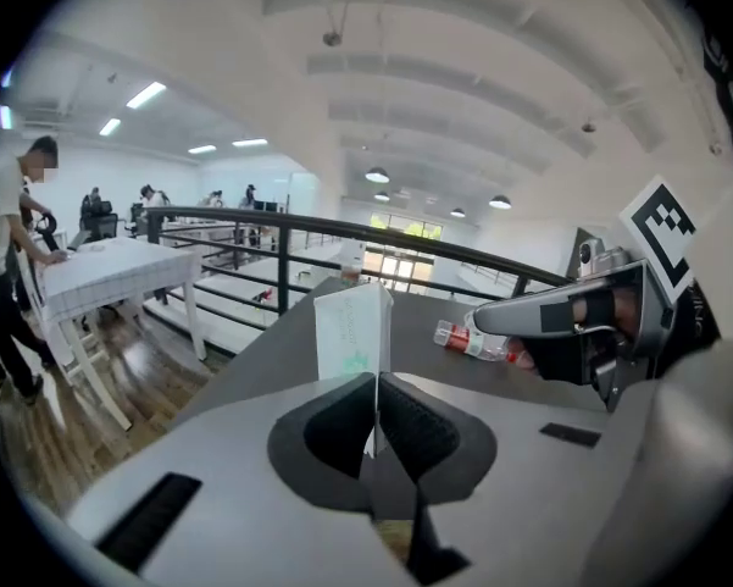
Along the viewing direction, how far away is the point at [516, 209] (m)? Tell me briefly.
It's about 4.27 m away.
Camera distance of the point at [403, 316] (m)? Tell me briefly.
Around 0.62 m.
Identify whichever of the point at [410, 236] and the point at [423, 112] lies farther from the camera. Tell me briefly.
The point at [423, 112], I'd say.
Depth of the point at [375, 159] minus depth of the point at [423, 338] (m)? Tell me briefly.
The point at [375, 159] sits 4.63 m further back.
How far off is the point at [410, 236] from the point at [516, 209] (m)? Tell me briefly.
Roughly 5.89 m.
